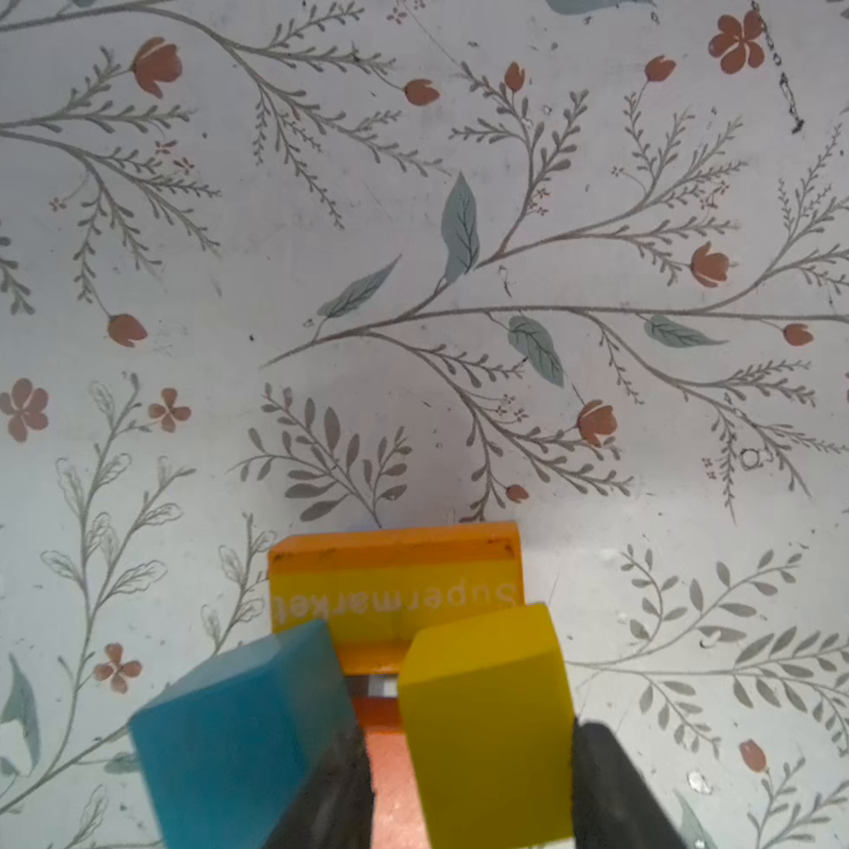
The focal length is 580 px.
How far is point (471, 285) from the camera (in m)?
0.171
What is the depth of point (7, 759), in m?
0.180
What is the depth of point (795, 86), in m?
0.166
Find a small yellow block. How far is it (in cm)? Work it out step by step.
Pixel: (488, 714)
Endpoints: (410, 751), (574, 715)
Span in pixels = sqrt((574 - 410)**2 + (751 - 715)**2) = 168 px
Physical span ~ 2.8 cm
Distance = focal length * physical span / span in pixels = 580 * 2.8 / 168 = 9.7 cm
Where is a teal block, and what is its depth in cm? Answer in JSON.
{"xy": [235, 732], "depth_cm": 10.0}
